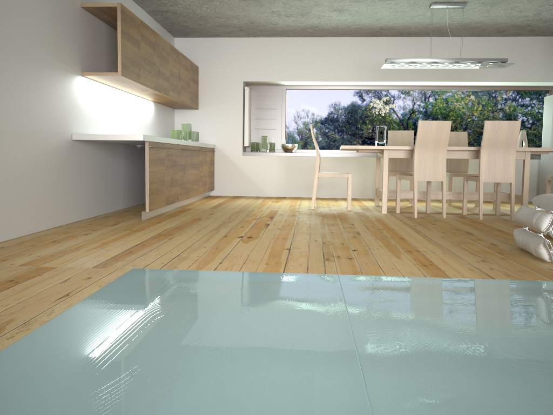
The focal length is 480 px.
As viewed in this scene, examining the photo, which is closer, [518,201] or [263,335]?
[263,335]

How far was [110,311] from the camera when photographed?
188cm

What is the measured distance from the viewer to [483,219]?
16.5 feet

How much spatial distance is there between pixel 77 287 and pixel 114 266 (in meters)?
0.44

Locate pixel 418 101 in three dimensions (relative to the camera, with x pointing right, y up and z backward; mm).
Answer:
(2282, 1471, -7675)

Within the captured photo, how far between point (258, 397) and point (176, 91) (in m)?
5.53

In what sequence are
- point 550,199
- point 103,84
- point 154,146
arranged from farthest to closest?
point 103,84 → point 154,146 → point 550,199

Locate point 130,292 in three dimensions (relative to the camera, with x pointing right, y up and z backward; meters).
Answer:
(-0.65, -0.44, -2.15)

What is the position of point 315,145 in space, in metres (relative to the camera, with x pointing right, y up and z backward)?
(0.47, 0.57, -5.69)

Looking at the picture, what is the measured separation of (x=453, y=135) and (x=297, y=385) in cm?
619

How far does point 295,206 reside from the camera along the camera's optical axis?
6.03 meters

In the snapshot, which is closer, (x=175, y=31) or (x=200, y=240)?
(x=200, y=240)

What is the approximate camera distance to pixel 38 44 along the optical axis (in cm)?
374

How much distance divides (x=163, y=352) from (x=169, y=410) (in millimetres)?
357

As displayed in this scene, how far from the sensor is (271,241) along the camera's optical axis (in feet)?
11.5

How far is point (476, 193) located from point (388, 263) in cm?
340

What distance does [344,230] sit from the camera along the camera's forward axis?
409cm

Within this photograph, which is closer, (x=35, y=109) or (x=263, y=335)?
(x=263, y=335)

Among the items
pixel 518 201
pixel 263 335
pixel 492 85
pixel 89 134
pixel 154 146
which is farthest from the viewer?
pixel 492 85

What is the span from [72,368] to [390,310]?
1.18 metres

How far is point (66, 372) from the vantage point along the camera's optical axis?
4.41 feet

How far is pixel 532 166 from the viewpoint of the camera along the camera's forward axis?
7214 mm

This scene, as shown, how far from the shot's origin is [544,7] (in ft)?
18.8
